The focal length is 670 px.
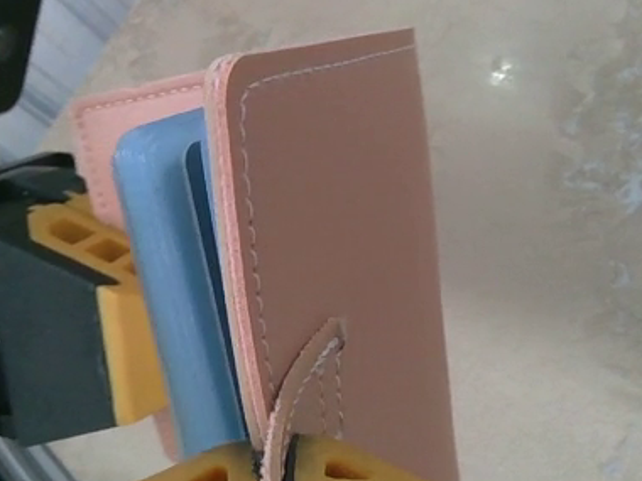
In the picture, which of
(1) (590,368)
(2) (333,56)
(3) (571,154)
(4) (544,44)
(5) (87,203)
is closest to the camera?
(2) (333,56)

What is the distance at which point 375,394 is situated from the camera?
0.12 metres

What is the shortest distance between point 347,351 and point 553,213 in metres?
0.27

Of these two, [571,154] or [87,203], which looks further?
[571,154]

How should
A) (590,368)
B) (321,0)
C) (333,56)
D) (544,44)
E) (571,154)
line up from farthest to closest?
(321,0)
(544,44)
(571,154)
(590,368)
(333,56)

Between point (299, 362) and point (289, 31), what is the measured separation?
473 mm

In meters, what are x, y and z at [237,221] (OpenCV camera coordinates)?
(-0.011, -0.002, 0.084)

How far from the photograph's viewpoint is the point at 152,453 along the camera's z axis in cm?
41.6

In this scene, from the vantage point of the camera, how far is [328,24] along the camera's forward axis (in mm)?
510

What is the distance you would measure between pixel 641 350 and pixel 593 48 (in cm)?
17.7

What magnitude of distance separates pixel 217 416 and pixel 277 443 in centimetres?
2.9

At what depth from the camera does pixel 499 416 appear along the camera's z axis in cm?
32.2

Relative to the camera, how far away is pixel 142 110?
5.91 inches

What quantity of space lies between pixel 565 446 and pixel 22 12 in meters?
0.28

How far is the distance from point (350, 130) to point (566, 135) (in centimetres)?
28.7

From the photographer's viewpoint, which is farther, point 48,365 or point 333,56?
point 48,365

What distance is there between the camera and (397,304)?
13.6 centimetres

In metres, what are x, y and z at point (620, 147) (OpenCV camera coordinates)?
(0.153, -0.048, 0.350)

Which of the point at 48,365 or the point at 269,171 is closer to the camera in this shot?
the point at 269,171

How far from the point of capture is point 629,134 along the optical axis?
0.35 m

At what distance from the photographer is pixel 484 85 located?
0.41 meters

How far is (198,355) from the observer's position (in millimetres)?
109

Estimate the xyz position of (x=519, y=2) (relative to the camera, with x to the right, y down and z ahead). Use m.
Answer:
(0.124, -0.150, 0.425)
